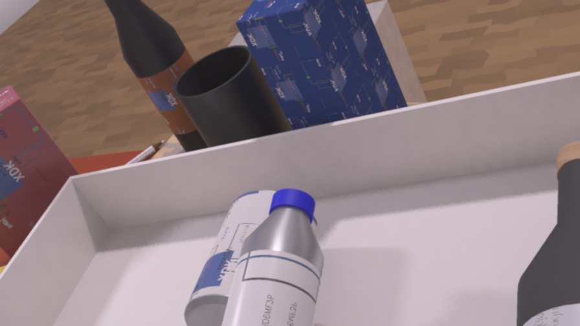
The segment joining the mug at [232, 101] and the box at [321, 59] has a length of 0.120 m.
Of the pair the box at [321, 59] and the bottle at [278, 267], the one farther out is the box.
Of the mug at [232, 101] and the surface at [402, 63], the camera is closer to the mug at [232, 101].
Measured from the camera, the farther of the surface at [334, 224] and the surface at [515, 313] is the surface at [334, 224].
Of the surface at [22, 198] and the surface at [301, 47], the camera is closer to the surface at [301, 47].
